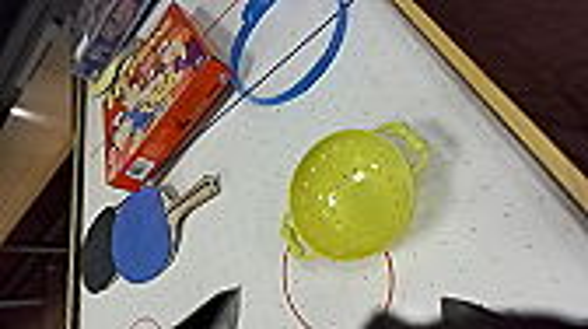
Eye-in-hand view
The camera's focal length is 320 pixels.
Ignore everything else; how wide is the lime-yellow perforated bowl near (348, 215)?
Roughly 11 centimetres

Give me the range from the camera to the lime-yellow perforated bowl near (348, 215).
Roughly 31 centimetres

